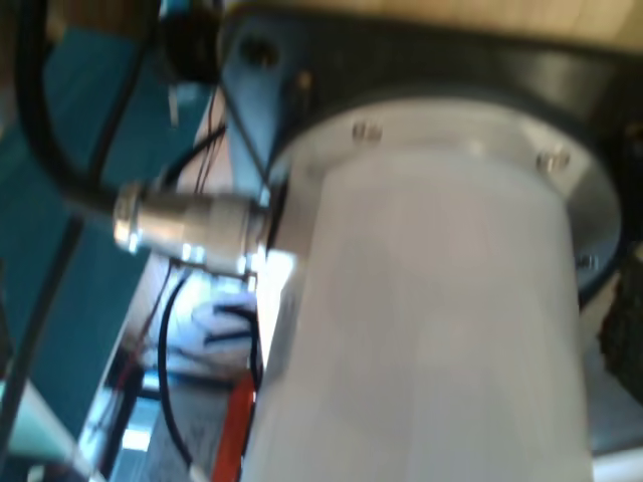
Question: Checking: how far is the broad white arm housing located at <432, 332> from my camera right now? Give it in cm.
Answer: 14.3 centimetres

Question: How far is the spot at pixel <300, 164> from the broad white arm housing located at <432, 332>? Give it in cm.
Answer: 7.4 centimetres

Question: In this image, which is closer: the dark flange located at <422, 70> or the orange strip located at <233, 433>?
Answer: The dark flange

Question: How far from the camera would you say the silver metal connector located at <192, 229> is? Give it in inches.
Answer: 7.5 inches

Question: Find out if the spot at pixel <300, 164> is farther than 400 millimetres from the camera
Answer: Nope

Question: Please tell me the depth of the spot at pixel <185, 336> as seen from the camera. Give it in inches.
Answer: 97.2 inches

